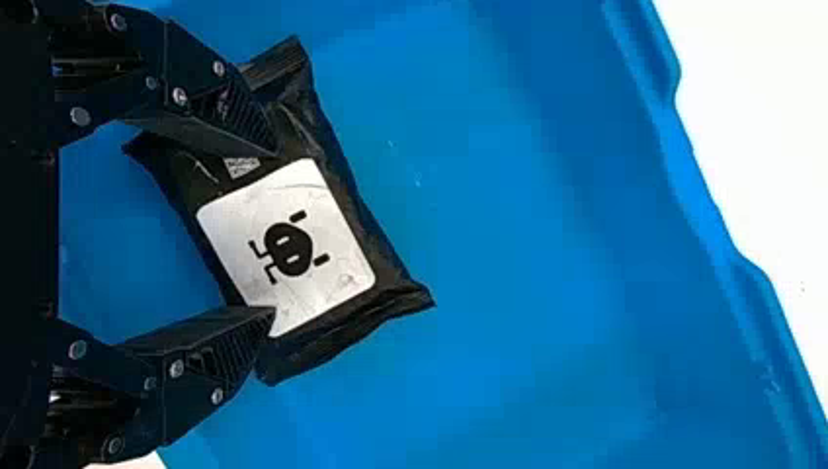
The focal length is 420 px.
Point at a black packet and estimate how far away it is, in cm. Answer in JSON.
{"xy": [303, 258], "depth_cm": 18.4}
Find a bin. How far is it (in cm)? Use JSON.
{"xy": [598, 356], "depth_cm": 24.4}
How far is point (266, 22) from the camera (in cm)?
18.4
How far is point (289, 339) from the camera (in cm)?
19.0
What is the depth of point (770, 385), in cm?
18.3
